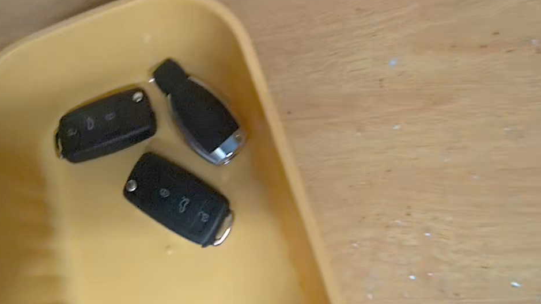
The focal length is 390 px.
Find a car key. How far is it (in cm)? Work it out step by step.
Pixel: (173, 196)
Edge pixels: (132, 170), (229, 232)
Apparent size = sqrt((229 - 132)^2 + (232 - 170)^2) = 115 px
True size ≈ 7.0 cm
Distance from the camera = focal length * true size / apparent size = 390 * 7.0 / 115 = 23.7 cm
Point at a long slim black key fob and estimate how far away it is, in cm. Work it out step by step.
Pixel: (215, 136)
Edge pixels: (160, 65), (232, 157)
Apparent size = sqrt((232 - 160)^2 + (157 - 65)^2) = 117 px
True size ≈ 7.7 cm
Distance from the camera = focal length * true size / apparent size = 390 * 7.7 / 117 = 25.7 cm
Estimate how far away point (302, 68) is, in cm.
26.4
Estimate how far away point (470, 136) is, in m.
0.241
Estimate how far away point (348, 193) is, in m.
0.242
